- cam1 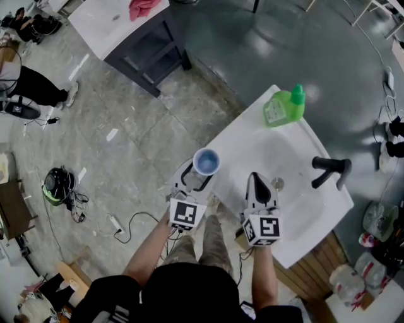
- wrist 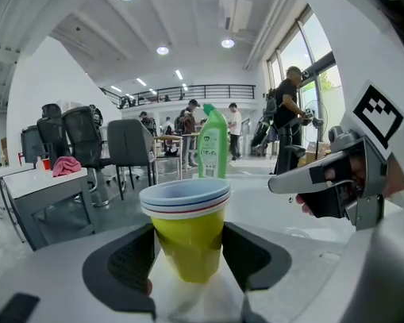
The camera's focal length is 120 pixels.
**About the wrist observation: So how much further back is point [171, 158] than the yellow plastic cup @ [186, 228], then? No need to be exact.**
1.4m

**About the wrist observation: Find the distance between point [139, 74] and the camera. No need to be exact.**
5.0m

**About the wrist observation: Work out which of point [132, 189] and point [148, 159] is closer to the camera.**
point [148, 159]

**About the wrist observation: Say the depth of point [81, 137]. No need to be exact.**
0.8m

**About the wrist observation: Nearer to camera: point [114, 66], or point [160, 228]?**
point [160, 228]

